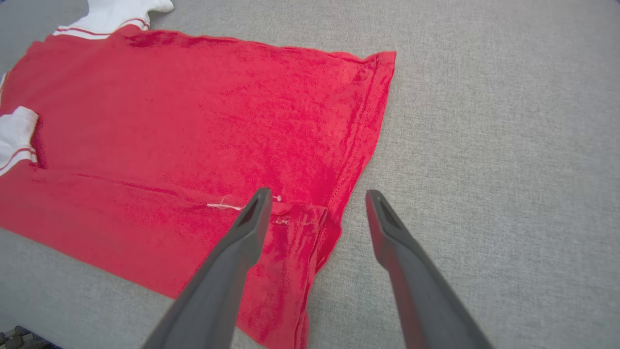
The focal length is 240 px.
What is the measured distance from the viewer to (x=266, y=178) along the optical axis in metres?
0.186

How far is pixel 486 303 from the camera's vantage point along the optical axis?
14.5cm

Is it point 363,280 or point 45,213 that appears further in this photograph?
point 45,213

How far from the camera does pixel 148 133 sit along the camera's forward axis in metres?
0.216

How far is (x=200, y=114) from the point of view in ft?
0.704

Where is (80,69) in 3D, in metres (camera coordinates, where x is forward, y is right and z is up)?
(0.264, -0.265, 0.122)

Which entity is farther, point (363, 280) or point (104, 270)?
point (104, 270)

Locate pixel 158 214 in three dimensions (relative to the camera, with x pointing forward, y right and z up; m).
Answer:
(0.189, -0.120, -0.033)

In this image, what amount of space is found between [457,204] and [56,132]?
14.89 inches

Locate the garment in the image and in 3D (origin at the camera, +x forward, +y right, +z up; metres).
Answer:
(193,121), at (0.213, -0.103, 0.047)

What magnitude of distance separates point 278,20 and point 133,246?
25.9cm

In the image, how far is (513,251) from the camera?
153mm

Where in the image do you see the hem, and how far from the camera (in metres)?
(370,110), 0.191 metres

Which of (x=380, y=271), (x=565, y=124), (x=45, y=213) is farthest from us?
(x=45, y=213)

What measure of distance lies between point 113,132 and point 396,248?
269 millimetres

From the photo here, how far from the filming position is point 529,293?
144 mm

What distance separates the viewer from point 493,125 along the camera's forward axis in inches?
7.27

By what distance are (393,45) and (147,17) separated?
284 millimetres

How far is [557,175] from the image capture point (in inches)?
6.56
